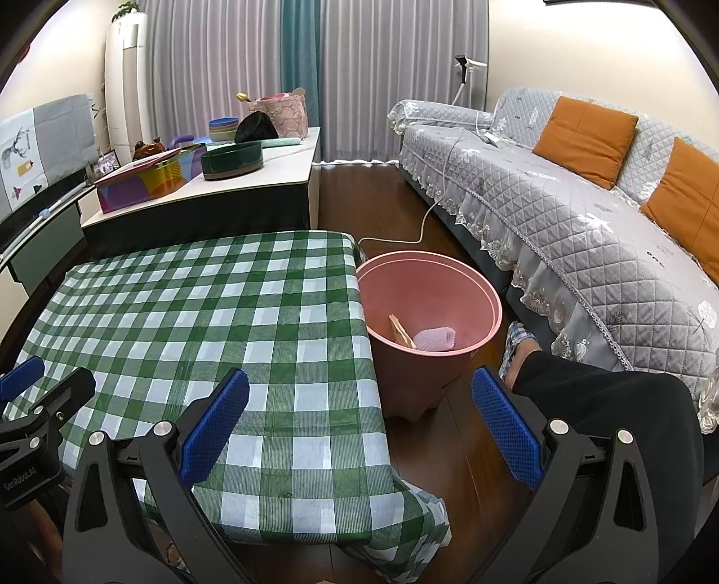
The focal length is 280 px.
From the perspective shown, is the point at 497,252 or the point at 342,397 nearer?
the point at 342,397

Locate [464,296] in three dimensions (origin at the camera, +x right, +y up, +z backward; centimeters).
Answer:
(19.7, -0.3, -49.1)

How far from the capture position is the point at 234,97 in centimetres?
163.5

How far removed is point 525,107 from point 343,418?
6.178 ft

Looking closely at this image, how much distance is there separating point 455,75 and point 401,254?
7.354ft

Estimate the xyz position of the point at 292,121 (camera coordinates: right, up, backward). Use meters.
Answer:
(-0.239, 0.624, -0.830)

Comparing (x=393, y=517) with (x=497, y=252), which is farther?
(x=497, y=252)

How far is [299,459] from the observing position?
19.8 centimetres

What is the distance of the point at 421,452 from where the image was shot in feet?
1.574

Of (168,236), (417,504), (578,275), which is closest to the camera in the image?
(417,504)

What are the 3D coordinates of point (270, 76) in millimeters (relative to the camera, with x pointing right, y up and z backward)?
(-698, 1714, -1574)

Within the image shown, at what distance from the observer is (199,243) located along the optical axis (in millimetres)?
471

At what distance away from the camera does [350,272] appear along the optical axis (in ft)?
1.302

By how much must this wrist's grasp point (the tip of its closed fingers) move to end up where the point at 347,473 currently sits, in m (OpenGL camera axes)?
(-0.011, -0.109, -0.062)

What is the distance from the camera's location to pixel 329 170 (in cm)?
199.2

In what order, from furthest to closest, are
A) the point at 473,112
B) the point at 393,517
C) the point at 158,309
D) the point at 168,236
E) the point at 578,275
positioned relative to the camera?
the point at 473,112
the point at 168,236
the point at 578,275
the point at 158,309
the point at 393,517

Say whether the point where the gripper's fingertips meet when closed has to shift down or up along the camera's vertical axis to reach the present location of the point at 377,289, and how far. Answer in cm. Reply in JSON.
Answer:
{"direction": "up", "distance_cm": 4.6}

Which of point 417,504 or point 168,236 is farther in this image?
point 168,236

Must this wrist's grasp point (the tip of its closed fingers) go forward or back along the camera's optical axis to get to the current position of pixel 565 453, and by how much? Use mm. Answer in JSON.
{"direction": "back", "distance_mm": 79}

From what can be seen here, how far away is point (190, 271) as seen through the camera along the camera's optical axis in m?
0.404

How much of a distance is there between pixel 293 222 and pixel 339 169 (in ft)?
5.845

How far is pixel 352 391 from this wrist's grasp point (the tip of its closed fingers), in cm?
13.5

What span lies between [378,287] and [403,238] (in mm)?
674

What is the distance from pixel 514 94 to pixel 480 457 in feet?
6.526

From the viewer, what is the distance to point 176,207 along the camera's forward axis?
1.410 feet

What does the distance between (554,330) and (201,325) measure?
0.688 meters

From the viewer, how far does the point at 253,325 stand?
31.6cm
